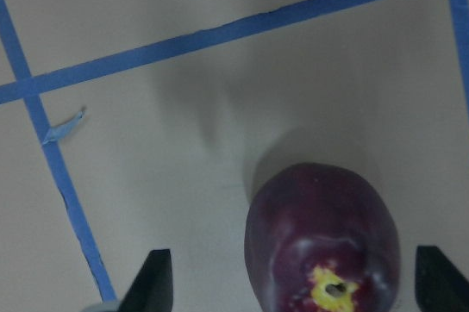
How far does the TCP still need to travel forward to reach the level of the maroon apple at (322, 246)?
8 mm.
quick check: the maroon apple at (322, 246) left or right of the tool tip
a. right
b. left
a
